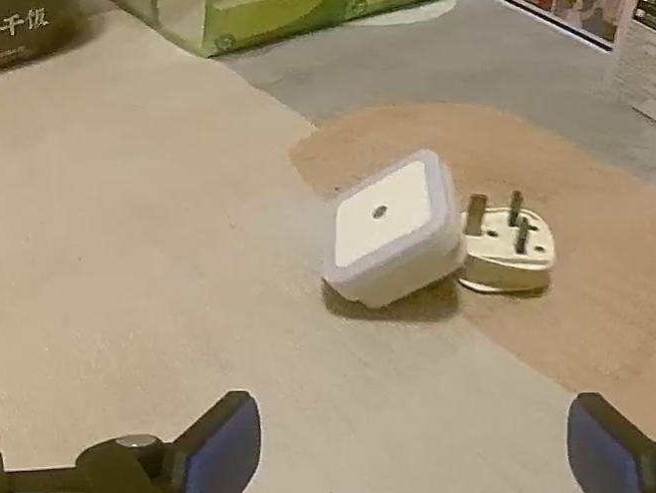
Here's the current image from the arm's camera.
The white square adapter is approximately 6.8 cm in width.
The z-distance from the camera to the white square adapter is 31.9 cm.
